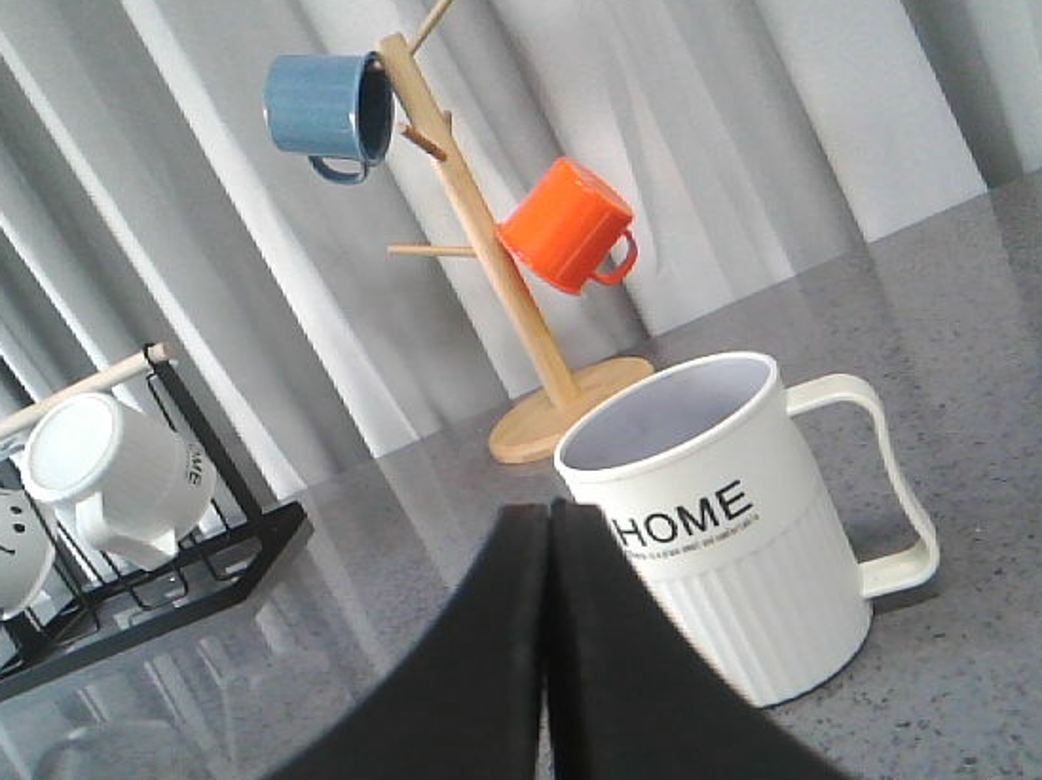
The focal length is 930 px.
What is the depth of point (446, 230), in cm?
77.5
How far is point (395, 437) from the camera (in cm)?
84.2
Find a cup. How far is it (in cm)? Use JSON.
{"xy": [699, 471], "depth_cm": 28.5}
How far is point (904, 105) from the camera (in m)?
0.697
